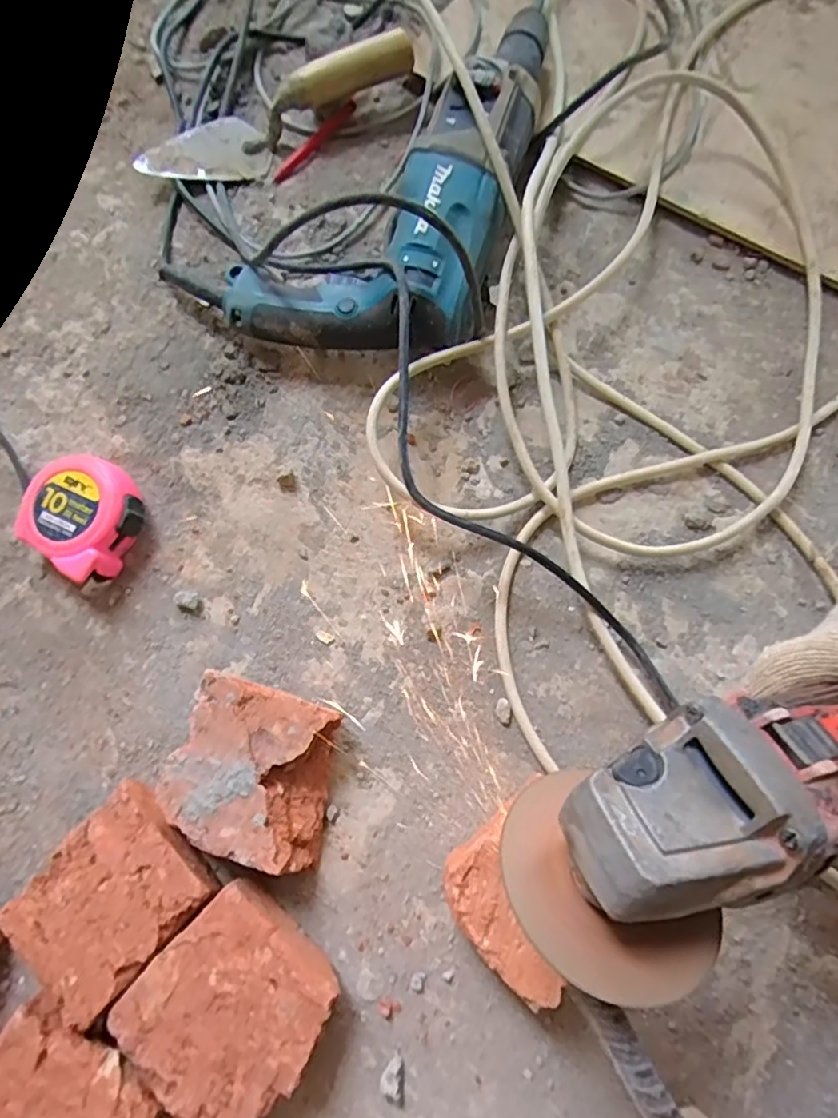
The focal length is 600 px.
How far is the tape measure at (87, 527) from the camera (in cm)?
47.2
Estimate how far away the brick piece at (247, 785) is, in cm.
41.7
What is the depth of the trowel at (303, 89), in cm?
55.8
